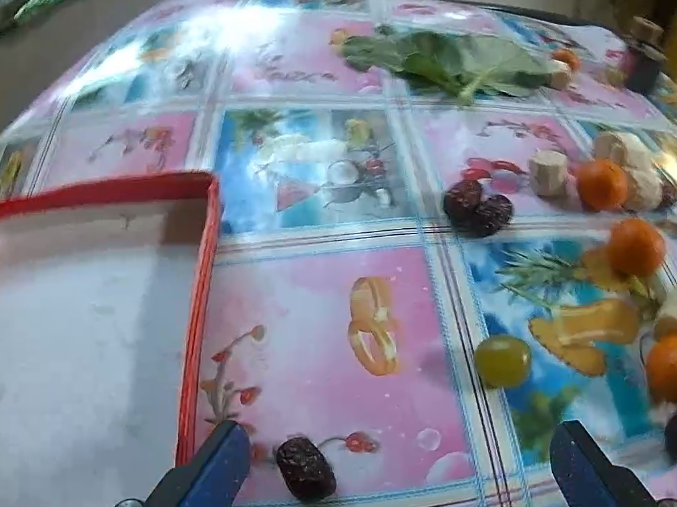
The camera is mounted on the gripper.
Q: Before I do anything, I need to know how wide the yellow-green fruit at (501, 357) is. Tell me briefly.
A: roughly 2.4 centimeters
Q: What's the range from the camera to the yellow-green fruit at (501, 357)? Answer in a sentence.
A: The camera is 16.4 centimeters from the yellow-green fruit at (501, 357).
